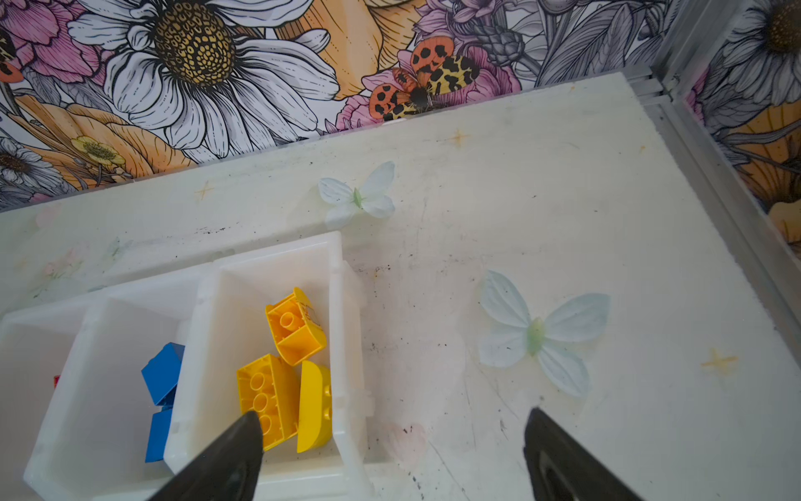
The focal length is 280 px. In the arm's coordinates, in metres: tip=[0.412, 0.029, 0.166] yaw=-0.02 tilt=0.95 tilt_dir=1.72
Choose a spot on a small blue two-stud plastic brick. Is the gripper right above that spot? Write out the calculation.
Small blue two-stud plastic brick: pixel (162, 369)
Going straight down, the gripper lands at: (438, 418)
Gap right in the picture ~ -0.226 m
Gap up in the picture ~ 0.031 m
Picture right, in the arm's axes = (cos(yaw), sin(yaw)) = (cos(-0.02), sin(-0.02)) = (1.000, -0.020)
Picture up, in the arm's axes = (-sin(yaw), cos(yaw)) = (0.020, 1.000)
Move = gap right * picture right + gap up * picture up = -0.226 * (1.000, -0.020) + 0.031 * (0.020, 1.000) = (-0.225, 0.036) m
Target = tip + move = (0.412, 0.029) + (-0.225, 0.036) = (0.187, 0.065) m
Distance to move = sqrt((-0.225)**2 + 0.036**2) = 0.228 m
Lined up (within 0.02 m)? 0.228 >= 0.02, so no
